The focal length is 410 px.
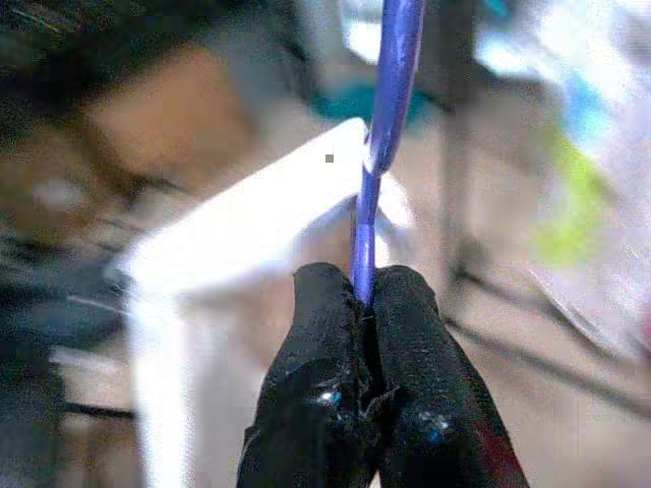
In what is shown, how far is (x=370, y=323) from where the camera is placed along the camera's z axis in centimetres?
7.7

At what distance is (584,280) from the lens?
0.63m

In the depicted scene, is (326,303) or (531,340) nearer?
(326,303)

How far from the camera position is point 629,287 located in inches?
21.30

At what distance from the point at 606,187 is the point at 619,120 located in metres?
0.09

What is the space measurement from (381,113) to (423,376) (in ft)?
0.15

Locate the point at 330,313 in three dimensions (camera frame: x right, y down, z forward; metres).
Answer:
(0.000, 0.012, 0.070)

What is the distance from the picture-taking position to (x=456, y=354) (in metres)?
0.07

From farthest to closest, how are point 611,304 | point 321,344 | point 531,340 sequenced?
1. point 531,340
2. point 611,304
3. point 321,344

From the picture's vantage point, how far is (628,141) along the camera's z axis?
0.48 meters

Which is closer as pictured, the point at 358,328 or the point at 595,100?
the point at 358,328

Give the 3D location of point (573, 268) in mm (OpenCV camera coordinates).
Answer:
(389, 44, 651)

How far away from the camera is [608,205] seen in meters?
0.54

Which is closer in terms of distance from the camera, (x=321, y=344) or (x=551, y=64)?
(x=321, y=344)

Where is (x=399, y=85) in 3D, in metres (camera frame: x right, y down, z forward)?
(0.012, -0.027, 0.072)

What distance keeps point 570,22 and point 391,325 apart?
0.60 meters

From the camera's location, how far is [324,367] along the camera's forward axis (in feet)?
0.20

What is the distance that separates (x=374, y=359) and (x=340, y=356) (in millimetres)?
11

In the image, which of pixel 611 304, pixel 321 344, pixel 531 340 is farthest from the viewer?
pixel 531 340

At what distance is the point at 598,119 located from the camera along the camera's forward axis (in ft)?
1.70

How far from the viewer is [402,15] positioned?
66 mm

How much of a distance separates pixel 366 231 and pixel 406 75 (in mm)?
32

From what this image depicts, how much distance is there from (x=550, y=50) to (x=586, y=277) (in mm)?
337
